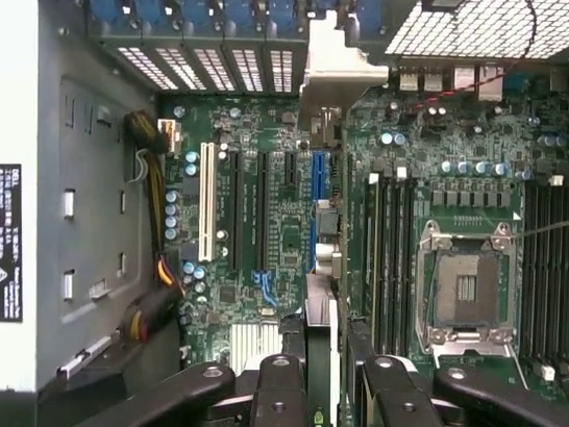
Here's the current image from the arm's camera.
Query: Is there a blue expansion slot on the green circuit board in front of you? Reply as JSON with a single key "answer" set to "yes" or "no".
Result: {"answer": "yes"}
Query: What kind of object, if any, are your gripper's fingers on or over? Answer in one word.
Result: Motherboard
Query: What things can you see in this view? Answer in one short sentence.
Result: I can see an open computer case with a green motherboard, expansion slots, memory slots, a CPU socket, bundled cables and my black gripper.
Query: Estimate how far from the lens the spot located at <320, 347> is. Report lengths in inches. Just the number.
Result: 5.3
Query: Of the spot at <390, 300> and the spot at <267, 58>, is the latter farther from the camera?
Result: no
